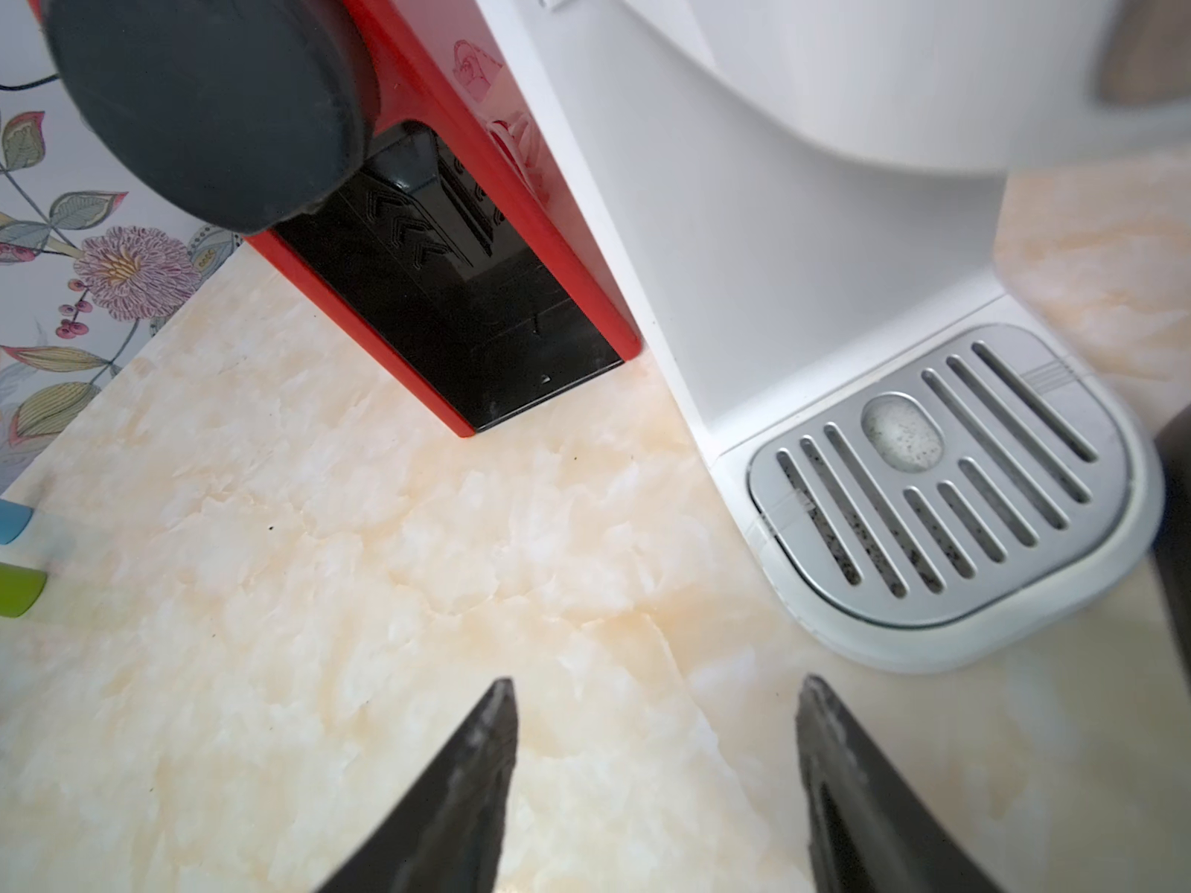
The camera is 18 cm above the countertop.
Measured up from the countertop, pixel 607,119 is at 13 cm.
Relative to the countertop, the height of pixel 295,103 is 15 cm.
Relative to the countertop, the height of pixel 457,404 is 2 cm.
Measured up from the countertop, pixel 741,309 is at 7 cm.
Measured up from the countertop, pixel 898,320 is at 3 cm.
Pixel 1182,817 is 0 cm above the countertop.
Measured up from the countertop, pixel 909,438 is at 2 cm.
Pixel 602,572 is 0 cm above the countertop.
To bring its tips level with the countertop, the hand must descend 8 cm.
